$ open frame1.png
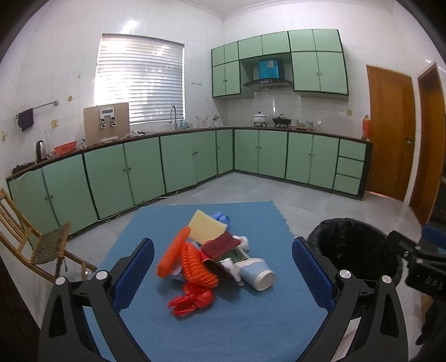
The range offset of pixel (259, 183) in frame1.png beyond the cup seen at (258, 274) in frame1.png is 2.1 m.
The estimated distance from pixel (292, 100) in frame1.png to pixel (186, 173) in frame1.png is 2.0 m.
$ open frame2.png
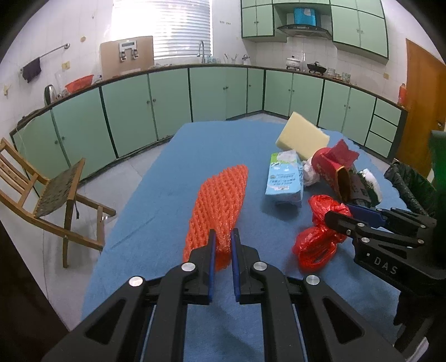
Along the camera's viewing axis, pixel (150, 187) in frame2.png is 0.3 m out.
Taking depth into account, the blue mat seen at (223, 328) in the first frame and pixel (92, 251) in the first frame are 1.4 m apart.
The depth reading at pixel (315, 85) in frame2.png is 1.7 m.
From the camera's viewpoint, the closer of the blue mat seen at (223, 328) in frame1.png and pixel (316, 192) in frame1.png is the blue mat seen at (223, 328) in frame1.png.
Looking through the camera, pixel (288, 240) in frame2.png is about 0.2 m away.
